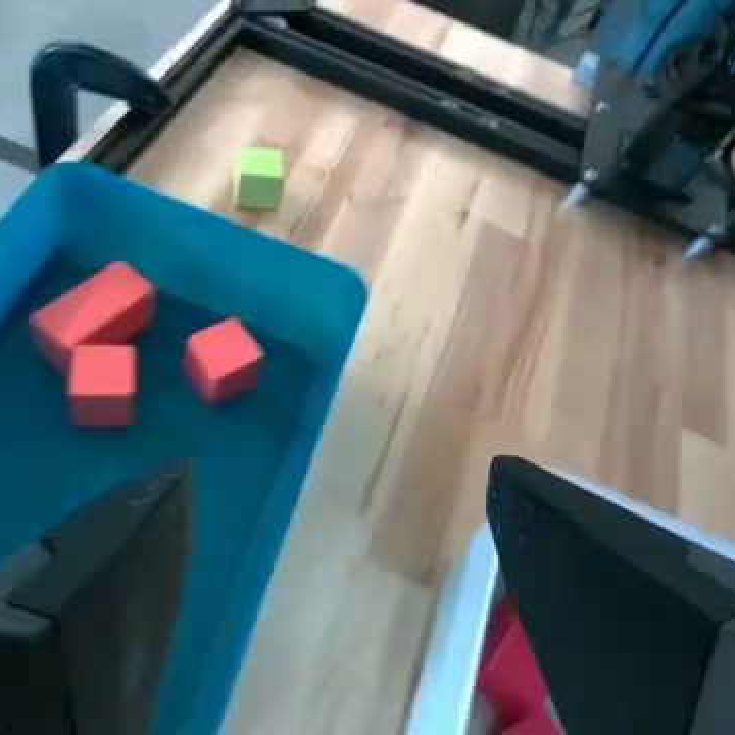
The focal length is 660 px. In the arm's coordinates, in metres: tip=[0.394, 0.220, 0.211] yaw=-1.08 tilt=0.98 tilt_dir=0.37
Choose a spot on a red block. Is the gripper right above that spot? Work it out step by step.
Red block: pixel (101, 380)
Going straight down, the gripper lands at: (241, 681)
Offset right in the image ≈ -0.074 m
Offset up in the image ≈ 0.138 m
Image right, in the arm's axes = (cos(yaw), sin(yaw)) = (cos(-1.08), sin(-1.08)) = (0.471, -0.882)
Image up, in the arm's axes = (-sin(yaw), cos(yaw)) = (0.882, 0.471)
Move = offset right · image right + offset up · image up = -0.074 · (0.471, -0.882) + 0.138 · (0.882, 0.471) = (0.087, 0.130) m
New position = tip + move = (0.394, 0.220) + (0.087, 0.130) = (0.481, 0.350) m
Length of the move = √(0.087² + 0.130²) = 0.156 m
Lined up (within 0.02 m)? 0.156 ≥ 0.02, so no
